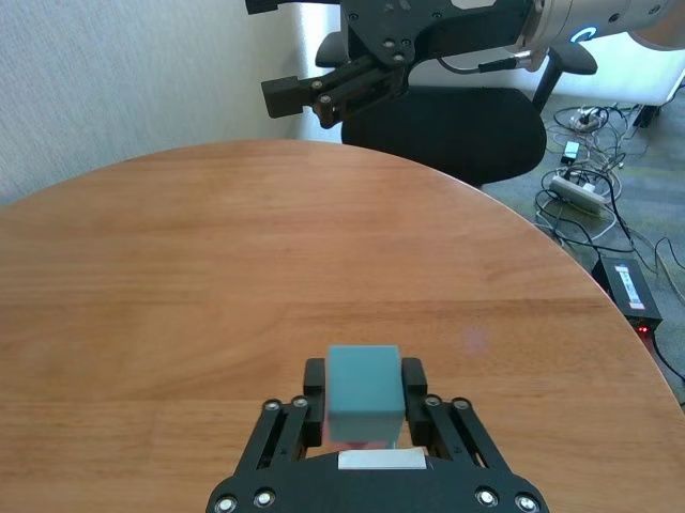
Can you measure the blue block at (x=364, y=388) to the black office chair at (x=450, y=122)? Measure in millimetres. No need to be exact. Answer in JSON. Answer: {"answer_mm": 1010}
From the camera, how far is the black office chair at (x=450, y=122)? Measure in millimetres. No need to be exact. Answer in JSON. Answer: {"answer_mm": 1049}
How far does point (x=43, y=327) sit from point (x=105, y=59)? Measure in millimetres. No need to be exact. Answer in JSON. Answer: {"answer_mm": 382}
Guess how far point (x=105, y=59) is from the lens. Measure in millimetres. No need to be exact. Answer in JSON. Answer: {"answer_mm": 523}
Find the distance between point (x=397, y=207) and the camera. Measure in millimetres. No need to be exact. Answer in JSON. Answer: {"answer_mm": 382}
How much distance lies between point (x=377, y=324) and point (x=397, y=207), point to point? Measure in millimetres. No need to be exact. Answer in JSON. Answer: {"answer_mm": 130}
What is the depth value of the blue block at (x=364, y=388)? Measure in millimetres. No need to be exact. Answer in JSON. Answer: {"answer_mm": 160}
